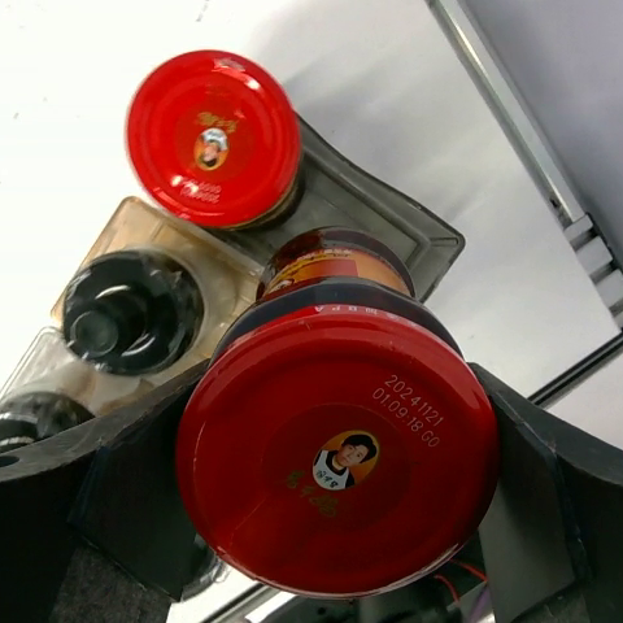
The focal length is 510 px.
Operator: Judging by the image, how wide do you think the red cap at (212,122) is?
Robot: 6.5cm
